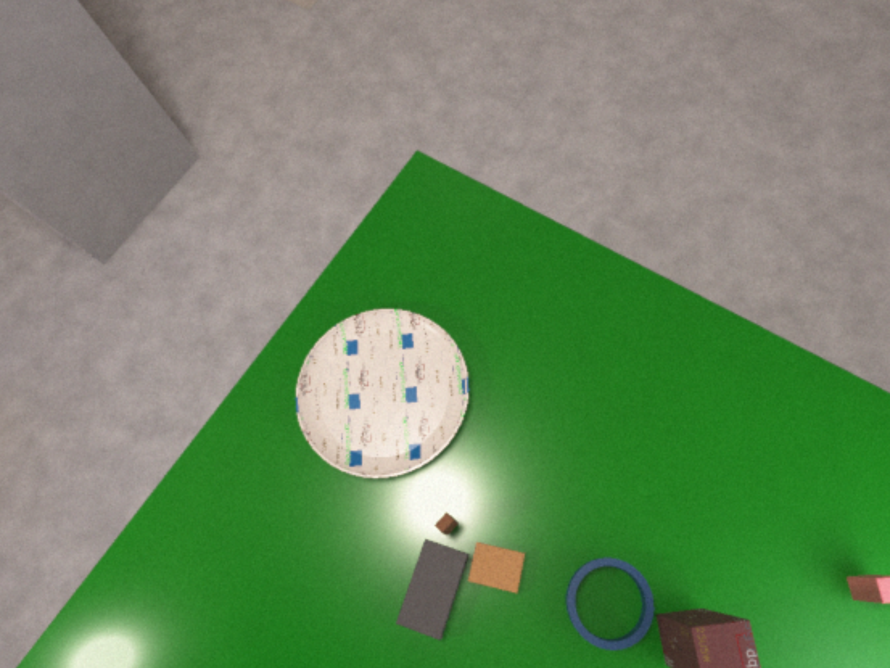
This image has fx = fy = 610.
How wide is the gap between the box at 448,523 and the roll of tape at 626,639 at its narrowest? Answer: 14.2 cm.
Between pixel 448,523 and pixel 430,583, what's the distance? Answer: 7.6 cm.
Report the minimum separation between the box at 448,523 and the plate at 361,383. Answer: 6.6 cm.
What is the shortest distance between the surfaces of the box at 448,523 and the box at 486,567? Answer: 3.0 cm.
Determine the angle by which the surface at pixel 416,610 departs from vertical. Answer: 90°.
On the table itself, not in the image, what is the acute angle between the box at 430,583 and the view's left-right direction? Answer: 70°.
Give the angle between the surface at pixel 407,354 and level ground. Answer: 0°.
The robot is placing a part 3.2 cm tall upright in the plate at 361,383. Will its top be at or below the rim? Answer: No.
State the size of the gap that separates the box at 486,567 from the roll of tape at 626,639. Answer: 5.4 cm.
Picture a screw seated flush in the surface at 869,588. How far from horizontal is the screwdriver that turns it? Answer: 1°.
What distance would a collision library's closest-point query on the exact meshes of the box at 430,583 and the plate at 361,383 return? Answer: 7.9 cm.
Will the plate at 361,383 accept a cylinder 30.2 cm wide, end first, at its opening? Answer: No.
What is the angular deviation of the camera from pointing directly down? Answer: 22°.
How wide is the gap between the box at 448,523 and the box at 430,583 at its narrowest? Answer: 1.1 cm.
